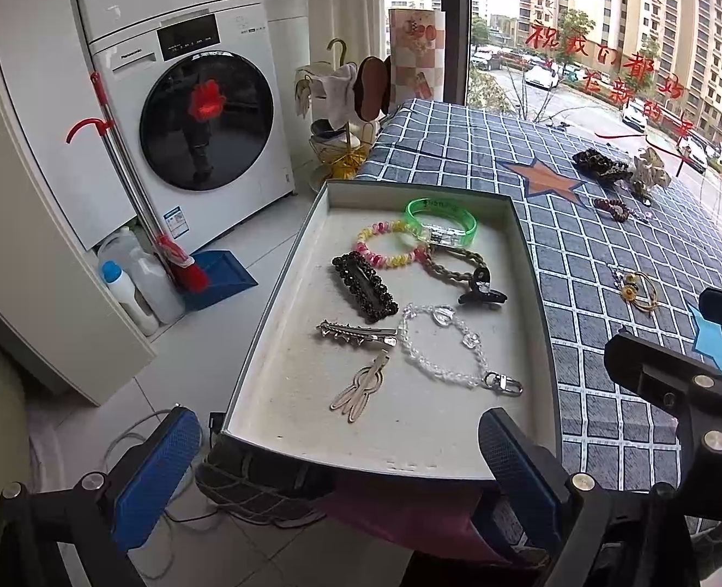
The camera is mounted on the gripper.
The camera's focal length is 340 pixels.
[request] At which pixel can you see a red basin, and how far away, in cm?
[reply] No red basin in view.
[request] What depth does the camera see the shallow grey tray at (281, 290) at (cm)?
[reply] 26.4
[request] Which one's further back, the point at (329, 477) or the point at (236, 147)?
[reply] point at (236, 147)
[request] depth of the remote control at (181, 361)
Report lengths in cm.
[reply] Remote control not visible.
